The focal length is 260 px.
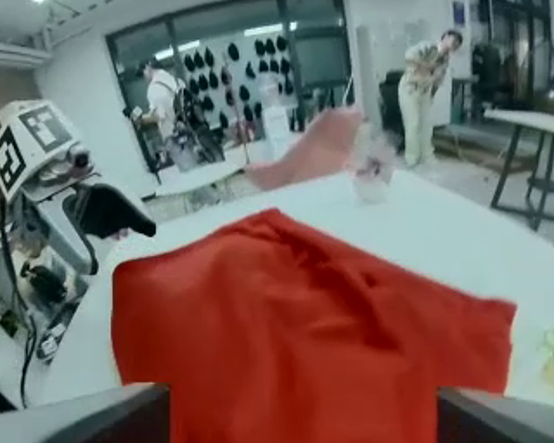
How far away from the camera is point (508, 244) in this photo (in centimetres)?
24.0

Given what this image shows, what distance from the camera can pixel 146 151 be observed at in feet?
12.637

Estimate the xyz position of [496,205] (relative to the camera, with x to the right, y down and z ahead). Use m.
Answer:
(1.731, -0.188, 1.720)

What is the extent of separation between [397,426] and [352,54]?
14.748 feet

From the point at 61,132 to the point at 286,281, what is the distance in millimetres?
302

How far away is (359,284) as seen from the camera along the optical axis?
0.688ft

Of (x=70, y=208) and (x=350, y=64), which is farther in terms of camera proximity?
(x=350, y=64)

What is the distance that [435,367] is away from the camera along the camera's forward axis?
0.130m

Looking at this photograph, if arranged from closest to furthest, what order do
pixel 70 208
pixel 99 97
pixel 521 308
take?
pixel 521 308
pixel 70 208
pixel 99 97

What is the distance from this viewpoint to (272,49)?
11.888 feet

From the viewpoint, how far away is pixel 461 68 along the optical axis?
3.435m

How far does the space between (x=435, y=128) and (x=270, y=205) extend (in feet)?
13.673

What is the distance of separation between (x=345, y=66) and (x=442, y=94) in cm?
153.0

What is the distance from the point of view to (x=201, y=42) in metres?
3.431

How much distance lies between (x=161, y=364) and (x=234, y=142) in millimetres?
4168

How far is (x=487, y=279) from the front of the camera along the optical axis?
0.675 ft

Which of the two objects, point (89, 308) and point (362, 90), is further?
point (362, 90)

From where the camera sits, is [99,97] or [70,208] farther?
[99,97]

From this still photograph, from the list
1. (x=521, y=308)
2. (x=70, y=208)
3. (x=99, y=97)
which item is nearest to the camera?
(x=521, y=308)

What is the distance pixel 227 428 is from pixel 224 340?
0.070m

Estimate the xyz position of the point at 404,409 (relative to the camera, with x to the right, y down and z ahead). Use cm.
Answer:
(7.0, 10.1, 11.1)

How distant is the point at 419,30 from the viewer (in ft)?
10.259

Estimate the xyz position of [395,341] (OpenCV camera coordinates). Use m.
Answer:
(0.080, 0.079, 0.154)
